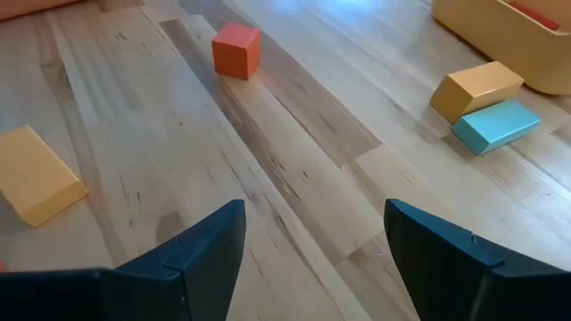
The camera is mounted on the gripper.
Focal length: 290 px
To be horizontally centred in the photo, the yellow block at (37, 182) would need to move right.
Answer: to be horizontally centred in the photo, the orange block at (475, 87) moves left.
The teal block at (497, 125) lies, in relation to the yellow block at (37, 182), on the right side of it in the image.
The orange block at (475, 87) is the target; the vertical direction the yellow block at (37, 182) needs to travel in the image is up.
